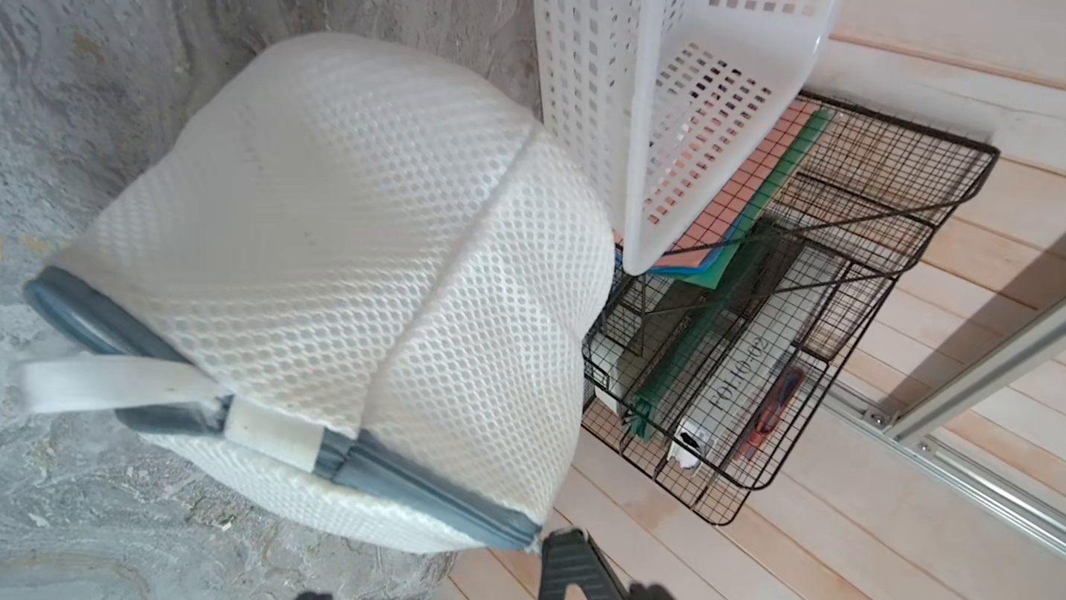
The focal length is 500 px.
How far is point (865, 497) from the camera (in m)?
0.71
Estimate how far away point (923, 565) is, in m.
0.67
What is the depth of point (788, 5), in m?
0.38
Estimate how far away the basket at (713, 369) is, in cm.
57.9
